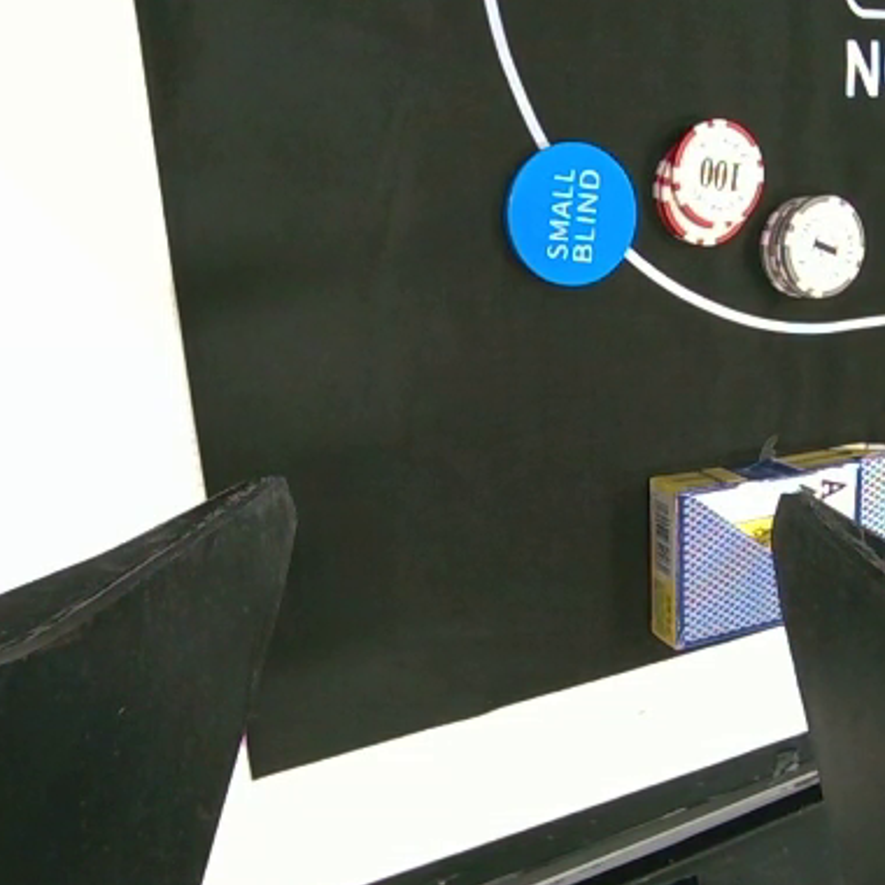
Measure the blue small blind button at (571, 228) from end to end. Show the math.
Actual span ~ 5.0 cm
Edge pixels: (571, 143), (571, 287)
Span in the image = 287 - 143 = 144 px
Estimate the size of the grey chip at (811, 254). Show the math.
Actual span ~ 4.0 cm
Edge pixels: (811, 196), (811, 299)
Span in the image = 299 - 196 = 103 px
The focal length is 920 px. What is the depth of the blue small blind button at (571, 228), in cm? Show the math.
Distance from the camera = focal length * actual span / span in the image = 920 * 5.0 / 144 = 31.9 cm
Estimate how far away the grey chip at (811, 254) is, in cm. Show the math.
Distance from the camera = focal length * actual span / span in the image = 920 * 4.0 / 103 = 35.7 cm
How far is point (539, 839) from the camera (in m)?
0.374
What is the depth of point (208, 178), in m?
0.278
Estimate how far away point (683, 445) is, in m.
0.366
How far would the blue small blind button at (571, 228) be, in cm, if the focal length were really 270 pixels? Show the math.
Distance from the camera = focal length * actual span / span in the image = 270 * 5.0 / 144 = 9.4 cm
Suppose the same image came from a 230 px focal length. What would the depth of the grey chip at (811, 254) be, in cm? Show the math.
Distance from the camera = focal length * actual span / span in the image = 230 * 4.0 / 103 = 8.9 cm
